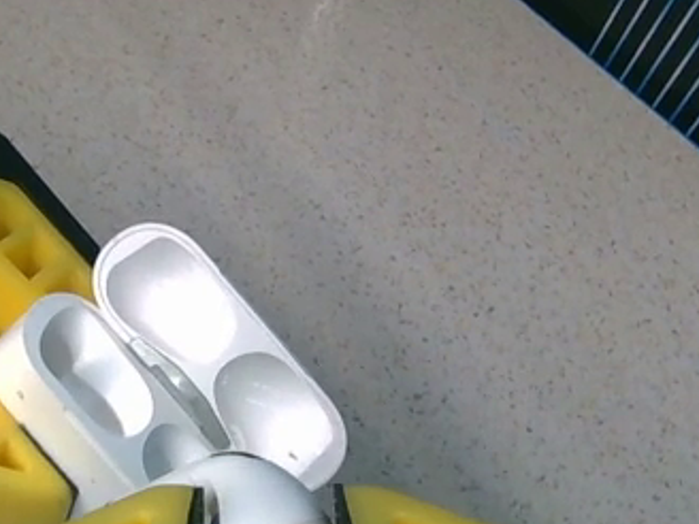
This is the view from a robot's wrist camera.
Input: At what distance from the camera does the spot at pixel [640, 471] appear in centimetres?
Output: 47.3 centimetres
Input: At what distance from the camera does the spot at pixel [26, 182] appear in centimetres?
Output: 16.9 centimetres
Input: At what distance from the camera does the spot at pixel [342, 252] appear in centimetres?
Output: 51.8 centimetres
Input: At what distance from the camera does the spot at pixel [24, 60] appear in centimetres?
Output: 55.8 centimetres
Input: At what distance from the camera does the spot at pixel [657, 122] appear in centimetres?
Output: 68.9 centimetres
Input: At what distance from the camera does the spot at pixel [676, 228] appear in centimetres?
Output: 61.1 centimetres
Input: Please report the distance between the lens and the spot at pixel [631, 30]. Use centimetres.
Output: 71.9 centimetres
